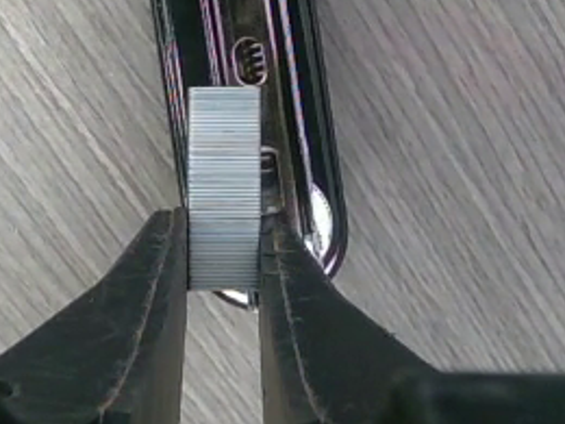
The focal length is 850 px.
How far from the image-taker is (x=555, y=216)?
0.680 feet

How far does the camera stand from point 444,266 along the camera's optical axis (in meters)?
0.208

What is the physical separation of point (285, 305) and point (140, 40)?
3.84 inches

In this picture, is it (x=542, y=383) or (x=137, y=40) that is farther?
(x=137, y=40)

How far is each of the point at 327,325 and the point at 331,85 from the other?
102 mm

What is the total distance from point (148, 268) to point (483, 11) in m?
0.110

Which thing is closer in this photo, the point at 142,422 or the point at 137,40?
the point at 142,422

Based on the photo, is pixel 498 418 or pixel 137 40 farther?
pixel 137 40

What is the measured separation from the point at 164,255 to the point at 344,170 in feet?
0.270

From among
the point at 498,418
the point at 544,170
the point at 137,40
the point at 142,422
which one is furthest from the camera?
the point at 544,170

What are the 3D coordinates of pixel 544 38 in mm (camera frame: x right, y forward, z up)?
(59, 193, 40)

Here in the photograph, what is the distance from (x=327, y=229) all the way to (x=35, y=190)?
6.5 cm

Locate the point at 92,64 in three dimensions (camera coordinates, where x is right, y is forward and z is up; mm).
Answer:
(-41, 181, 32)

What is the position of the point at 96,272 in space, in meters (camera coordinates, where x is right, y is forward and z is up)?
(-0.043, 0.196, -0.014)

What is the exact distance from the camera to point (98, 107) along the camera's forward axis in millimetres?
184

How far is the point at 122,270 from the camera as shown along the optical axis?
0.378 ft

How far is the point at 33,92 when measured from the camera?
181mm

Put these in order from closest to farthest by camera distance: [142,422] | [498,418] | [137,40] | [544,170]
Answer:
[498,418] → [142,422] → [137,40] → [544,170]

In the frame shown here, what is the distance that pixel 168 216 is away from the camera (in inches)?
5.77

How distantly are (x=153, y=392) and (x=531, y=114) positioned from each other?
139 millimetres

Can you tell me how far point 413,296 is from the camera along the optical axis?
209mm

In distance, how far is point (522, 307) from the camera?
0.702 ft

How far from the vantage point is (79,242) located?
0.193m
